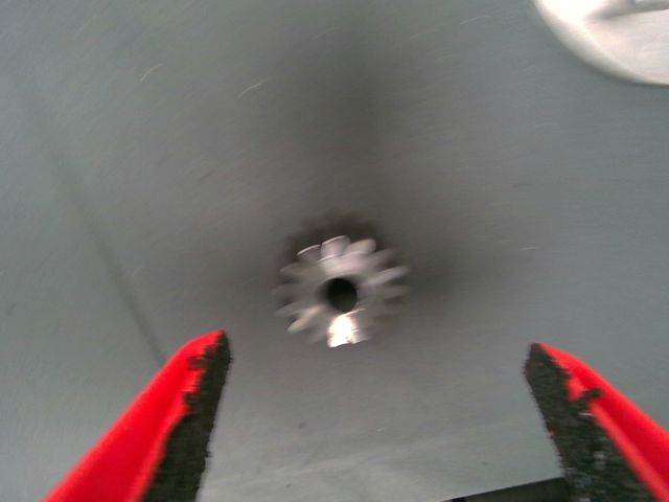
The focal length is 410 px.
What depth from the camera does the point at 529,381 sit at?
0.09 metres

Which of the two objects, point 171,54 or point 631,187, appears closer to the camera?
point 171,54

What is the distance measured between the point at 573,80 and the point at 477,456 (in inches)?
7.26

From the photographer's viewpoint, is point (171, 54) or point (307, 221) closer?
point (171, 54)

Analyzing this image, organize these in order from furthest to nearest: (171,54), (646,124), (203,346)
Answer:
(646,124)
(171,54)
(203,346)

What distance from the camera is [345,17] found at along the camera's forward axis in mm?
119

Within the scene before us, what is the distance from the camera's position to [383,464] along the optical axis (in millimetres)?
212

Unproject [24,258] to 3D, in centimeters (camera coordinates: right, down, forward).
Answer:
(-11.3, 0.1, 14.4)

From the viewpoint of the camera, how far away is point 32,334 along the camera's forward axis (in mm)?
158

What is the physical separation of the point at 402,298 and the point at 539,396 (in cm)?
8.0

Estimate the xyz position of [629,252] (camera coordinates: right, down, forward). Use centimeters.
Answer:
(11.8, -0.1, 16.5)

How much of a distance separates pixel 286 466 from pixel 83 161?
16.7cm

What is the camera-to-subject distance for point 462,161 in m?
0.14

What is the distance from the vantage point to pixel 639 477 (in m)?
0.06

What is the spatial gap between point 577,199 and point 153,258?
160mm

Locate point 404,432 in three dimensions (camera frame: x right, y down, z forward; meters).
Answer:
(0.031, 0.088, 0.202)

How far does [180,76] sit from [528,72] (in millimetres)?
110

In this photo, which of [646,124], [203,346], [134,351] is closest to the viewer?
[203,346]

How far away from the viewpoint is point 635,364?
0.635 feet

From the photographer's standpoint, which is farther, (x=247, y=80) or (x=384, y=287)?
(x=384, y=287)

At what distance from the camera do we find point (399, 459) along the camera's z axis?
0.692ft

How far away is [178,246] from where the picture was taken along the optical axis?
146mm
